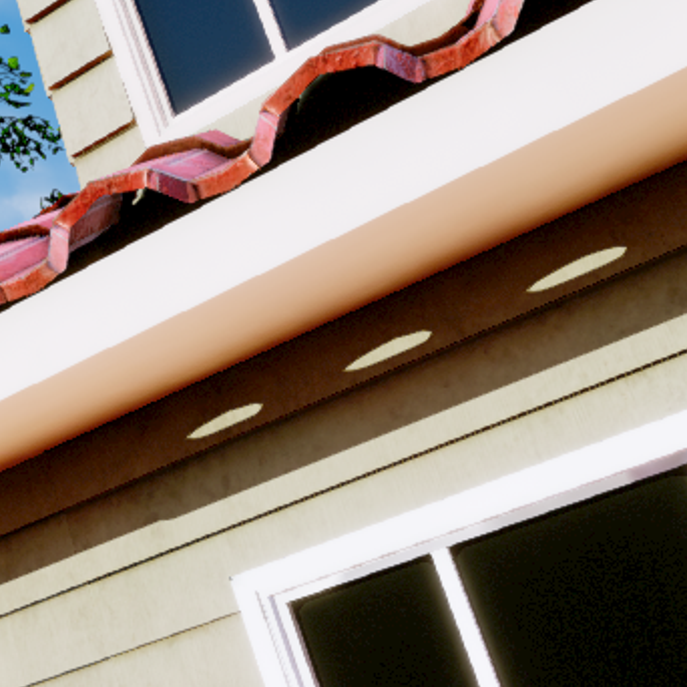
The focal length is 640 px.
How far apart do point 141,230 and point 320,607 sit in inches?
51.5

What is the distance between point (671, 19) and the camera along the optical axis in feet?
4.18

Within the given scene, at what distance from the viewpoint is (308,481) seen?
1.87 m

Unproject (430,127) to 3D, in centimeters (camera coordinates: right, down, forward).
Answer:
(19, -43, 139)

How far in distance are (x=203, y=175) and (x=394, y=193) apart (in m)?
0.44

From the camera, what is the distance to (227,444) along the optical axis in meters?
1.98

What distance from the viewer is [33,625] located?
2100mm

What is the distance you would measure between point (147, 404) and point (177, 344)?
488 millimetres

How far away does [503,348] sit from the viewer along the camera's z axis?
1.76 meters

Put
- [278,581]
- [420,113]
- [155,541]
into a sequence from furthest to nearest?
[155,541] > [278,581] > [420,113]

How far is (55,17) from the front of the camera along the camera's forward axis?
7.91ft

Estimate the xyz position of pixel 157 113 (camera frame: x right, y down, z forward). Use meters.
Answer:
(-0.57, -0.70, 2.24)

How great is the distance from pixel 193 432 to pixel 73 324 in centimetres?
55

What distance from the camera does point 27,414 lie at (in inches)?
70.8

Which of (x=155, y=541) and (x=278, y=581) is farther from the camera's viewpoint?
(x=155, y=541)

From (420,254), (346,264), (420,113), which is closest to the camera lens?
(420,113)

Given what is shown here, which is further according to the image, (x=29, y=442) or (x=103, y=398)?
(x=29, y=442)

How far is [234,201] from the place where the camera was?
1515mm

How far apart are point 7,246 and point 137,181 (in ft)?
2.21

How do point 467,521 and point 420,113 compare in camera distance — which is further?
point 467,521

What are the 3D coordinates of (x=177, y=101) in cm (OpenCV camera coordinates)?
(-52, -75, 227)

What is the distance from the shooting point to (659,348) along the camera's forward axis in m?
1.62

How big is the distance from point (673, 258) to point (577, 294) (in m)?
0.25
